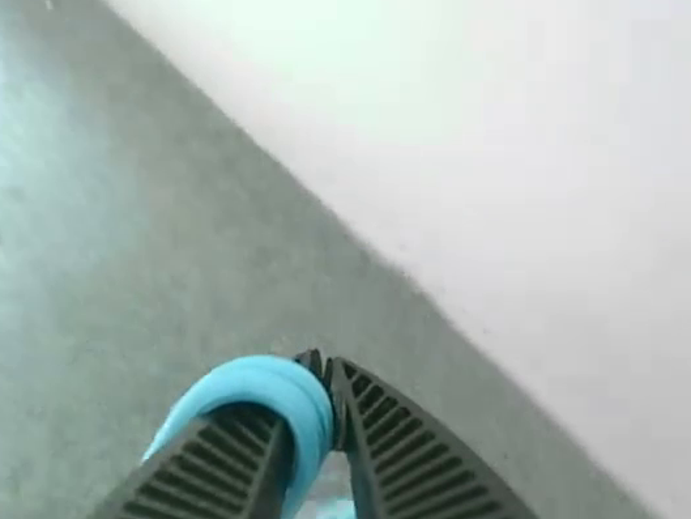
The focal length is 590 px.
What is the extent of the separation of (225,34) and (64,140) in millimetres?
147

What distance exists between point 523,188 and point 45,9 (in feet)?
1.400

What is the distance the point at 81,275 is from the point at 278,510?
33.9 centimetres

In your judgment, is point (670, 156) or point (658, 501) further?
point (658, 501)

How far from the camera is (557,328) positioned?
0.423 meters

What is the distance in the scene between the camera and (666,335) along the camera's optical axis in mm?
372

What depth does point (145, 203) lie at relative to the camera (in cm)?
44.7

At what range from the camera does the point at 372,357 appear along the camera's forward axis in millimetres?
438

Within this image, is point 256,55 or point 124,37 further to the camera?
point 124,37

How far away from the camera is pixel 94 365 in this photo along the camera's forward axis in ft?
1.213

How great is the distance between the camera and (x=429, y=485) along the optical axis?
0.093 meters

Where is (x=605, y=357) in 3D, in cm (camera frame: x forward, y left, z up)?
(40.9, -18.4, -6.9)

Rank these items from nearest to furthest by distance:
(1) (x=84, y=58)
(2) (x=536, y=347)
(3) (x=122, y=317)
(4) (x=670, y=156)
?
1. (4) (x=670, y=156)
2. (3) (x=122, y=317)
3. (2) (x=536, y=347)
4. (1) (x=84, y=58)

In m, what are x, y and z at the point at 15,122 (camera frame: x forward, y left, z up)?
(0.448, 0.242, 0.100)

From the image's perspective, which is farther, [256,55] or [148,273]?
[256,55]

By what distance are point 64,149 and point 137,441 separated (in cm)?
22.8

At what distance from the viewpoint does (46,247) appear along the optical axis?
402 mm

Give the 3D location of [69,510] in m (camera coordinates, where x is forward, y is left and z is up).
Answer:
(0.321, 0.147, -0.134)

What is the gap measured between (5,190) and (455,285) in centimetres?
32.9

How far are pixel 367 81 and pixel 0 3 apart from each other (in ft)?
1.070

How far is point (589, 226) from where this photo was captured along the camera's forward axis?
368mm

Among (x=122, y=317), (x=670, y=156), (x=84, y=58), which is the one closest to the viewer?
(x=670, y=156)

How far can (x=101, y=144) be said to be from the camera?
1.515ft
